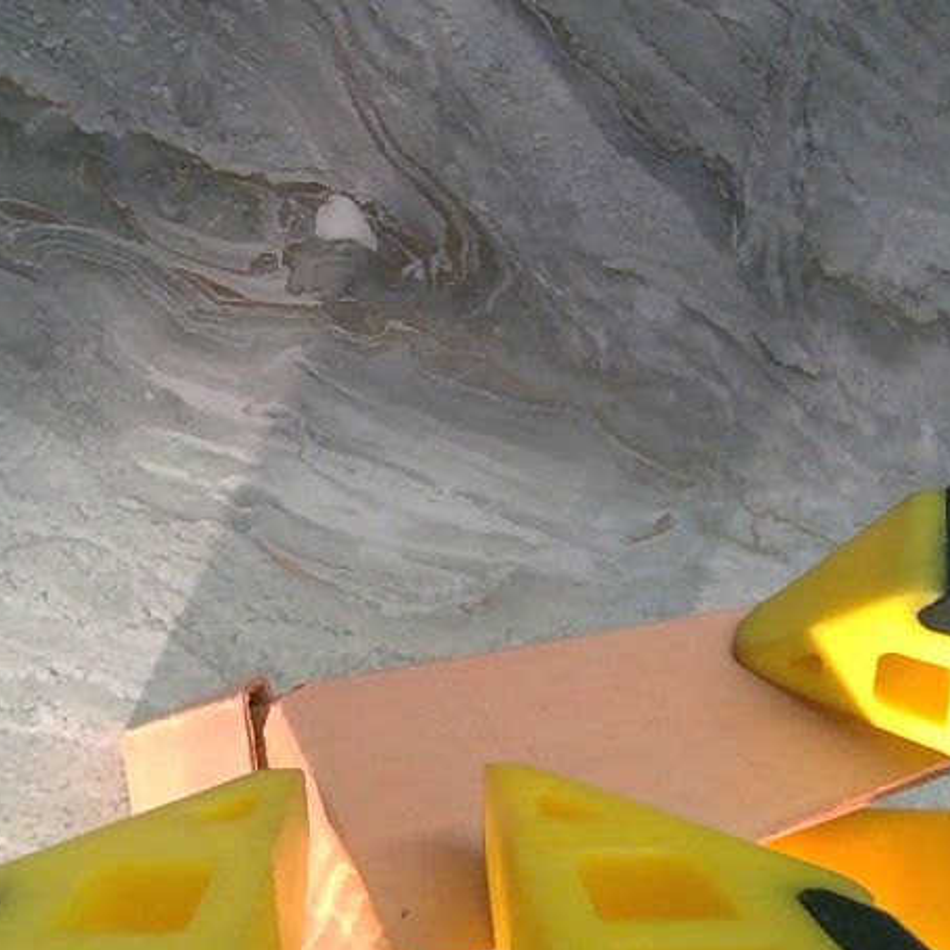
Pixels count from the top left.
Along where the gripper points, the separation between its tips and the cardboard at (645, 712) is 3 cm.
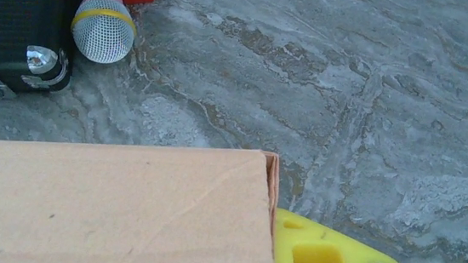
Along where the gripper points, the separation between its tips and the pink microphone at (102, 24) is 20 cm.
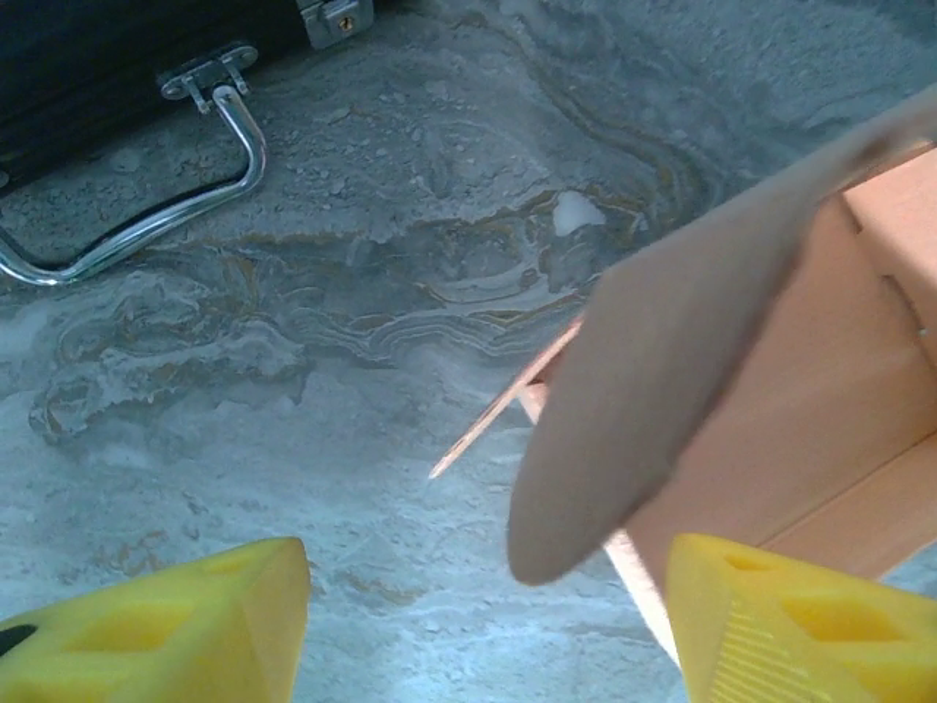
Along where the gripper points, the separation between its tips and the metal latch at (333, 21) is 16 cm.
